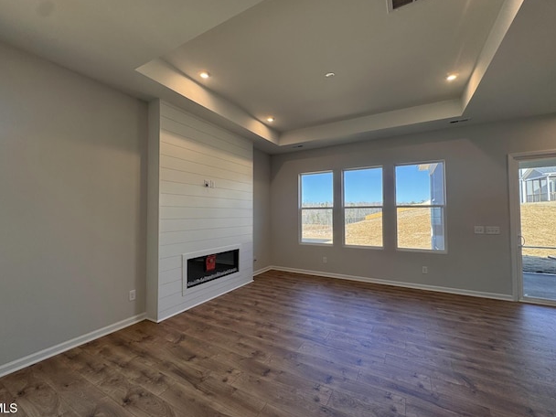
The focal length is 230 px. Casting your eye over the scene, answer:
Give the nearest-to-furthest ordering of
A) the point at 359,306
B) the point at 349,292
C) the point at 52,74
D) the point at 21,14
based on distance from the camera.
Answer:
the point at 21,14 < the point at 52,74 < the point at 359,306 < the point at 349,292

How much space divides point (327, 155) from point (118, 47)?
13.3ft

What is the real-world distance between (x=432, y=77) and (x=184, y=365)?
4.33 meters

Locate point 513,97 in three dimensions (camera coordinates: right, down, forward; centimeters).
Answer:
(303, -143, 302)

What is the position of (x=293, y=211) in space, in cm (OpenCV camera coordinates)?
(36, 7, 562)

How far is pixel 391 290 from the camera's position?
4221 mm

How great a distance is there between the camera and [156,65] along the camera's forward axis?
263cm

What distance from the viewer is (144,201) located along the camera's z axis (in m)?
3.11

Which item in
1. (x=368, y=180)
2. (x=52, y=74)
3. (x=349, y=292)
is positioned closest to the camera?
(x=52, y=74)

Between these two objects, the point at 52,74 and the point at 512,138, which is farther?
the point at 512,138

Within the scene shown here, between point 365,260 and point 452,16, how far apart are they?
3.88 metres

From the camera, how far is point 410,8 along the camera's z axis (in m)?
1.97

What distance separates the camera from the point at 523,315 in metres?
3.15

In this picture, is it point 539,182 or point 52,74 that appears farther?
point 539,182

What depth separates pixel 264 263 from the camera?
564 cm

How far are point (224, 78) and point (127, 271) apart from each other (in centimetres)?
276

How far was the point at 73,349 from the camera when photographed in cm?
238

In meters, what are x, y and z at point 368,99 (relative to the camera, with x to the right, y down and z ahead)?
(1.39, -1.70, 3.62)

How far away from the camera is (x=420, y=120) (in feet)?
12.7

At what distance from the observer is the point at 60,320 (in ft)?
7.70

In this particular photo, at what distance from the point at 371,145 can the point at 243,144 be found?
2.60 m

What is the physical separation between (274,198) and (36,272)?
172 inches
